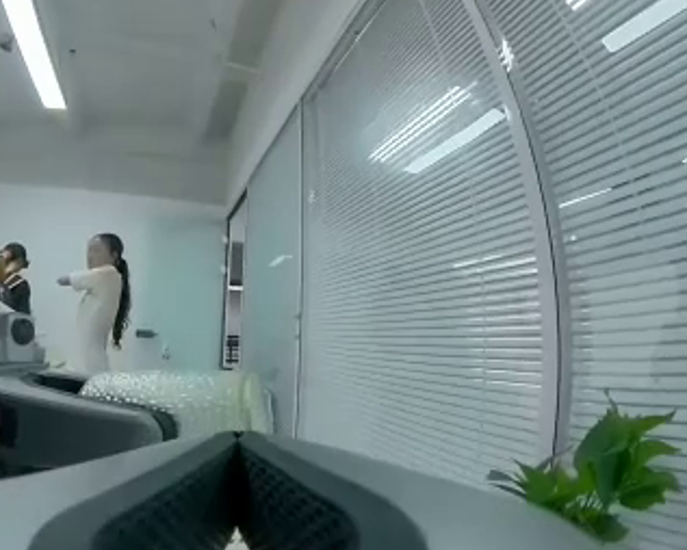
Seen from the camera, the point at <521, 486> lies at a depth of 41.6 cm.
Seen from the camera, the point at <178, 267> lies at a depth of 308.5 cm.
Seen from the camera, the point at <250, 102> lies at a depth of 281.1 cm.
